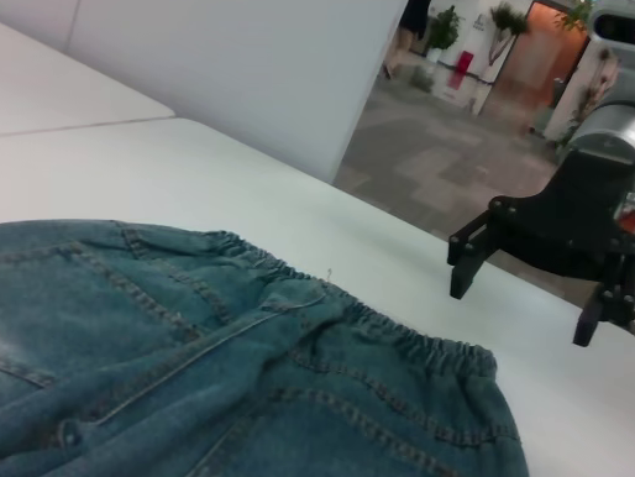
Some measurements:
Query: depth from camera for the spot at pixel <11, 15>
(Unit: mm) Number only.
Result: 974
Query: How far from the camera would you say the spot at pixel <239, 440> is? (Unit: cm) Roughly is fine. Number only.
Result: 34
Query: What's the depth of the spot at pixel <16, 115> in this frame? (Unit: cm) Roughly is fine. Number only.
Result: 69
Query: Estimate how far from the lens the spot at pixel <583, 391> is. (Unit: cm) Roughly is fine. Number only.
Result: 59
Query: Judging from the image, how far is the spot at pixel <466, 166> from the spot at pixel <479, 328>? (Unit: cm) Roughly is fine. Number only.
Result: 392
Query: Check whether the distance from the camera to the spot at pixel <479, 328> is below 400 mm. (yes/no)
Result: no
